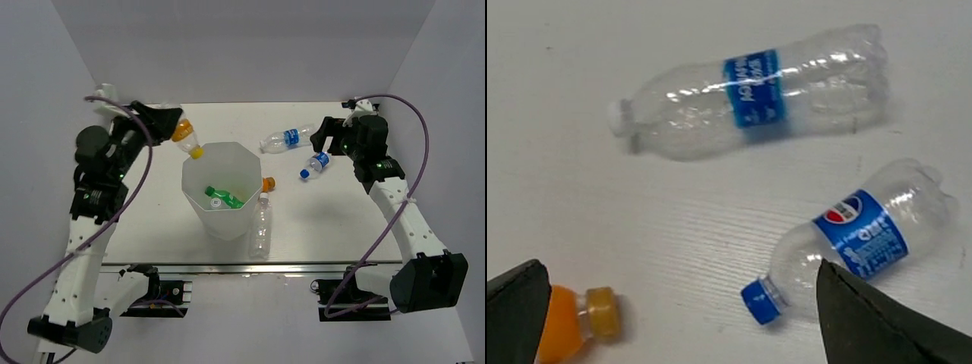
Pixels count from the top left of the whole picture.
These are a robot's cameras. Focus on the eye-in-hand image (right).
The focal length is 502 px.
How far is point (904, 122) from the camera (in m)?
0.398
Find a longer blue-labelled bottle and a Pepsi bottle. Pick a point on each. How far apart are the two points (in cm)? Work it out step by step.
Longer blue-labelled bottle: at (754, 96), depth ≈ 38.1 cm
Pepsi bottle: at (862, 234), depth ≈ 32.5 cm
Difference in the image plane ≈ 12.2 cm
Depth difference = 38.1 − 32.5 = 5.6 cm
Total distance = √(difference in the image plane² + depth difference²) = √(12.2² + 5.6²) = 13.4 cm
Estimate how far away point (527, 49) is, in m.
0.522
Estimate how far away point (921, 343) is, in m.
0.086
